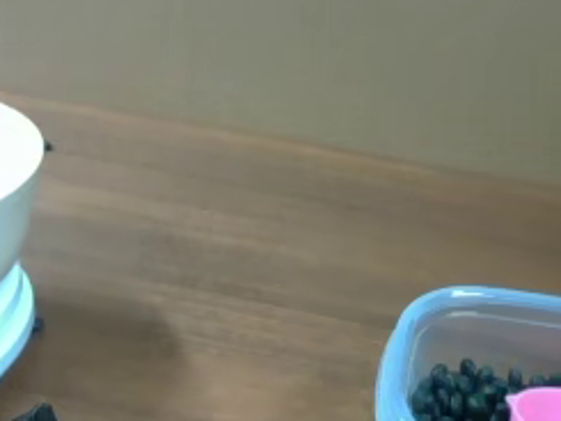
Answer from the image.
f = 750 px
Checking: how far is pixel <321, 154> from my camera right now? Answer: Close to 63 centimetres.
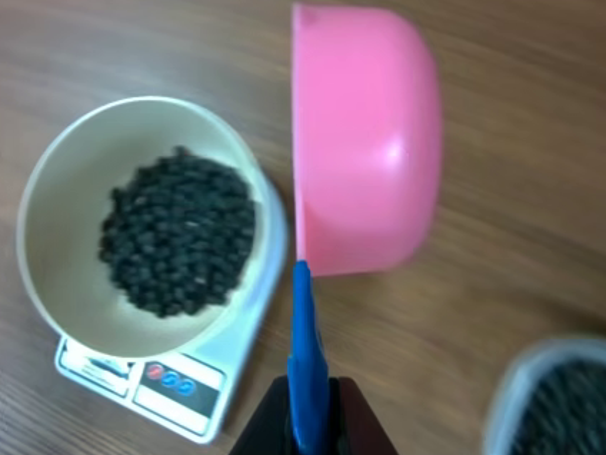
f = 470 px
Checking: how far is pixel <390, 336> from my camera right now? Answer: Close to 35 centimetres.
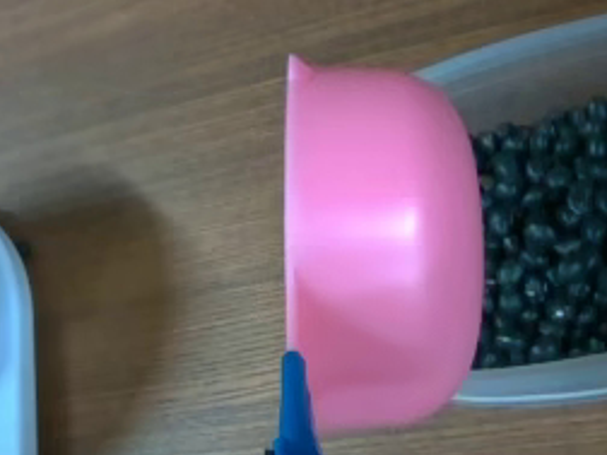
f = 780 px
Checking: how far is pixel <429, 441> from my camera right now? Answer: Close to 31 centimetres.
